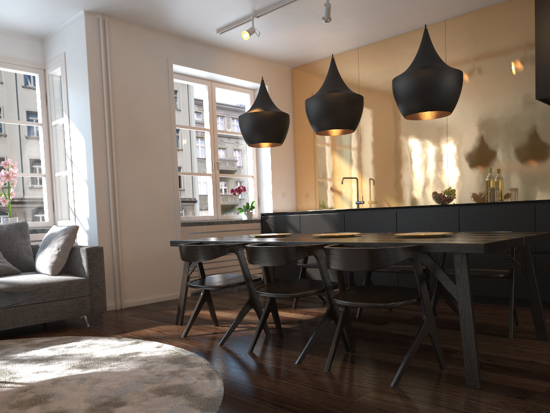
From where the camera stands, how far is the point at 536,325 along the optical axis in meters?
3.07

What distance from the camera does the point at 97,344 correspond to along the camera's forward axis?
3330 mm

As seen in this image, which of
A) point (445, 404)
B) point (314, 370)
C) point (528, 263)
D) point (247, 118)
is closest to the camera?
point (445, 404)

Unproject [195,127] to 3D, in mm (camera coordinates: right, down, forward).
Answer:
(-932, -909, 5873)

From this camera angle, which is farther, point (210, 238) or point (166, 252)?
point (166, 252)

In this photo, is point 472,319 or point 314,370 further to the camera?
point 314,370

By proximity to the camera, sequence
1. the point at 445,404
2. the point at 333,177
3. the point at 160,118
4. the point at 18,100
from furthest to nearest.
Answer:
the point at 18,100
the point at 333,177
the point at 160,118
the point at 445,404

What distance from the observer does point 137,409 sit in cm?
213

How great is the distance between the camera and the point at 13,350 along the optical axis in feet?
10.6

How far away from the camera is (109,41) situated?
4884 millimetres

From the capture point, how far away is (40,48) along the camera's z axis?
5.35m

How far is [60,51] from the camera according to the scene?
510 centimetres

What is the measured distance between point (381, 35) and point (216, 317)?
3.60 metres

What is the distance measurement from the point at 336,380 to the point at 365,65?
4.39m

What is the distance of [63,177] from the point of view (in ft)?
92.5

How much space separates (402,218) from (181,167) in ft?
162

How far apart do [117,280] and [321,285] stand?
250 centimetres

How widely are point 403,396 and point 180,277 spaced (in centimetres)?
350

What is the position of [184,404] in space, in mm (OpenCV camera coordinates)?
(-405, 888, 2163)

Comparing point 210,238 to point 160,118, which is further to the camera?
point 160,118

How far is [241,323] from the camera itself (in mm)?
3873

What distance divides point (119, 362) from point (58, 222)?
113 inches

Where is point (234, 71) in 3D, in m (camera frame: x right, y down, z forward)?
(-0.48, -1.60, 6.04)
